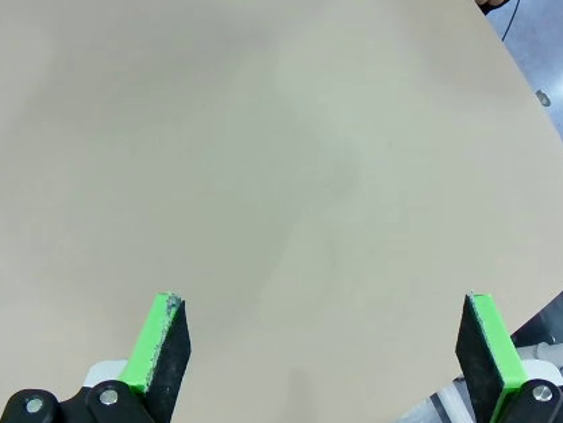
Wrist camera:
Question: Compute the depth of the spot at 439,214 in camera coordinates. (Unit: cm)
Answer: 38.3cm

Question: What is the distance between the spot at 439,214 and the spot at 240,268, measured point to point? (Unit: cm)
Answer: 16.8cm

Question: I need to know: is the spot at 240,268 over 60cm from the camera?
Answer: no

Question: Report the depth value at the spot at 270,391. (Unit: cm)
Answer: 30.7cm

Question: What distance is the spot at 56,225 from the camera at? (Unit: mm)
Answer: 304mm

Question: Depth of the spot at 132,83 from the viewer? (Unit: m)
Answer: 0.350m

